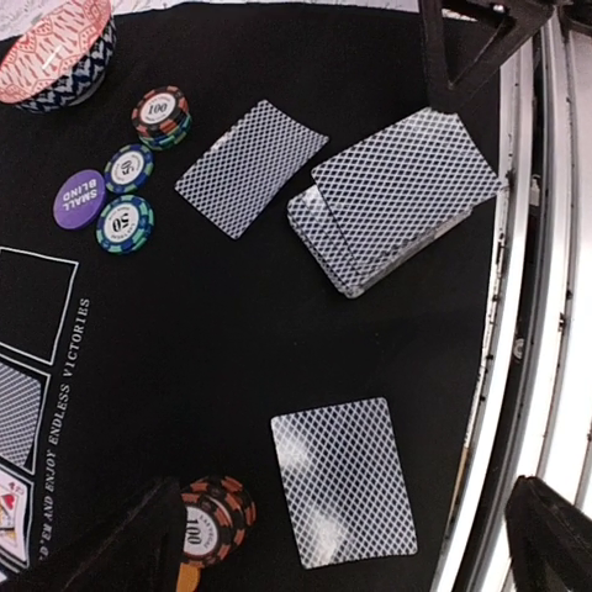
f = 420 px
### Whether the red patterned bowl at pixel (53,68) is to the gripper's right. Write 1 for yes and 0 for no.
0

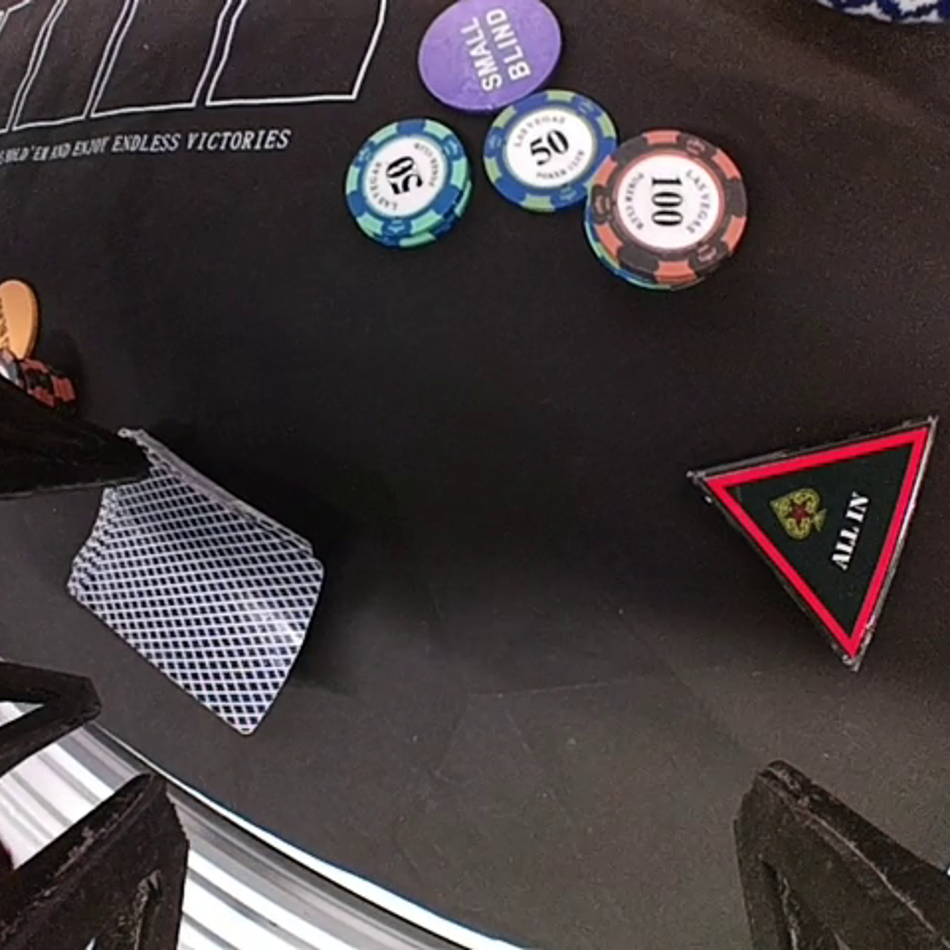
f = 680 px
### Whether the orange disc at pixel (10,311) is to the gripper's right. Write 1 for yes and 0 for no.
0

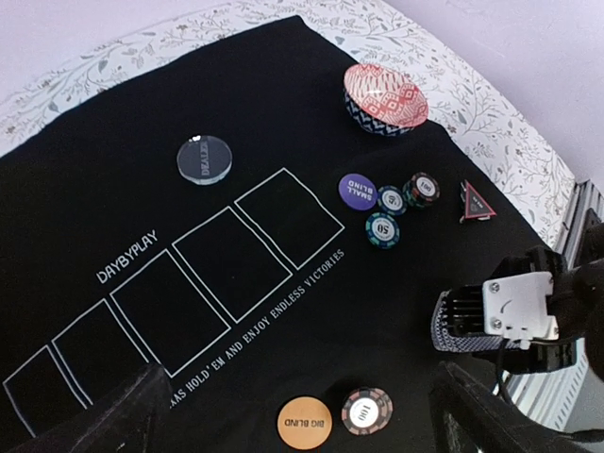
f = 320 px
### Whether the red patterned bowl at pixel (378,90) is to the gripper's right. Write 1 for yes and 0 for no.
1

